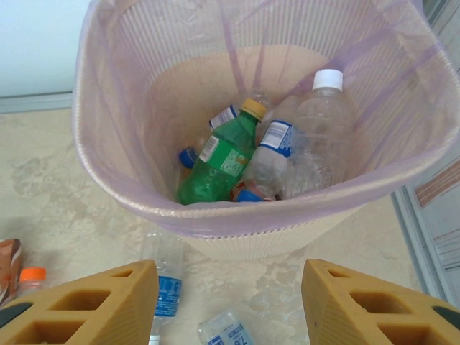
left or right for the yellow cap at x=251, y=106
Right, judging by the image.
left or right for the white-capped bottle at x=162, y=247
Left, judging by the image.
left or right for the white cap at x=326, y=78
Right, judging by the image.
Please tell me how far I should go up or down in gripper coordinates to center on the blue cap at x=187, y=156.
It's 9.9 cm down in the gripper's frame.
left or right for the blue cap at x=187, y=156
Left, judging by the image.
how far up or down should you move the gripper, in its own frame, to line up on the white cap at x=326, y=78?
Go 2.5 cm up.
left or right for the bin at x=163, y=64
Left, judging by the image.
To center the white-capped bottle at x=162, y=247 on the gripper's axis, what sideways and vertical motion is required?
You'd move 9.7 cm left and 20.3 cm down.
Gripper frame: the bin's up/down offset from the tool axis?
Roughly 3.6 cm up.
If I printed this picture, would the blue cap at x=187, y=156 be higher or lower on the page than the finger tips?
The blue cap at x=187, y=156 is higher in the picture.
